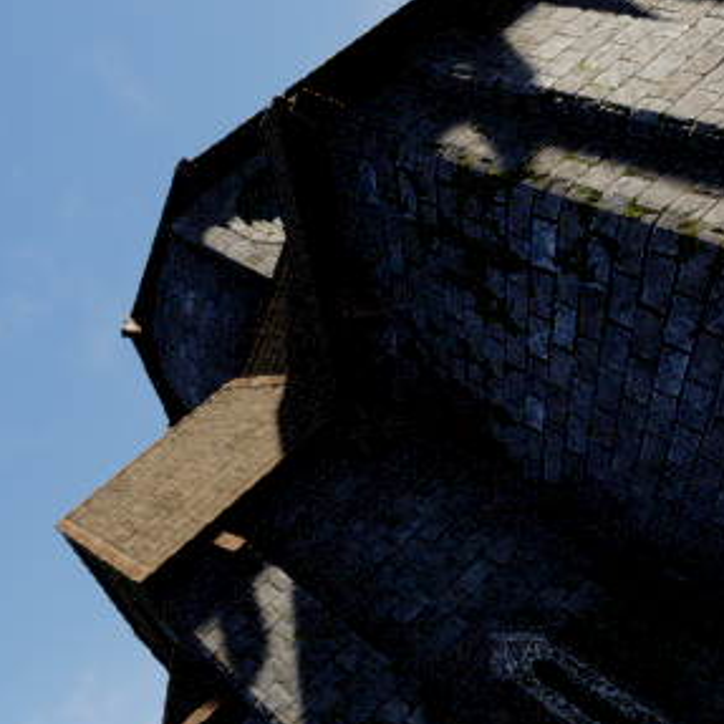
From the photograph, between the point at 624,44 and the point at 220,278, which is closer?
the point at 624,44

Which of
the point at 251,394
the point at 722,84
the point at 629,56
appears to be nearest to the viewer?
the point at 722,84

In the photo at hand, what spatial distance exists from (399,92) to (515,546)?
12.1ft

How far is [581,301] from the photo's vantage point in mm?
5641

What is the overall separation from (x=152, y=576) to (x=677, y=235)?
4503 mm

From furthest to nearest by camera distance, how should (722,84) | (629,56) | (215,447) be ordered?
1. (215,447)
2. (629,56)
3. (722,84)

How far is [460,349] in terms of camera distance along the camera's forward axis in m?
6.86

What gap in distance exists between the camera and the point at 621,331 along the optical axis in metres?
5.56

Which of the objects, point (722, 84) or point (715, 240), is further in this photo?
point (722, 84)

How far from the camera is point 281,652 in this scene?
627 cm

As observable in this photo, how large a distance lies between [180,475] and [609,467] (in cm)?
449

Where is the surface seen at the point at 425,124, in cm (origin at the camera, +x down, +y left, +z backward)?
(-157, -37, -607)

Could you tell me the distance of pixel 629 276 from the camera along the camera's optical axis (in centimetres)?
526

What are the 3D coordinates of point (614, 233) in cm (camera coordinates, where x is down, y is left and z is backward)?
(-68, -138, -516)

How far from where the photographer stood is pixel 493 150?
5710 millimetres

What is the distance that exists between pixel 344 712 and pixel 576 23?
5.08m

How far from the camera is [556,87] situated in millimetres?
5720

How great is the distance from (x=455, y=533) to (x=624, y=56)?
3691mm

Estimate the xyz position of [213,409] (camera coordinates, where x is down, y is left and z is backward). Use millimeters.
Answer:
(636, 1978, -10478)

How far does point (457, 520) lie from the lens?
7.26 m

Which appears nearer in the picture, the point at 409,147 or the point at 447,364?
the point at 409,147

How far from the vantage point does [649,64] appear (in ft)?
18.7

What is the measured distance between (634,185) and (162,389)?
1012cm
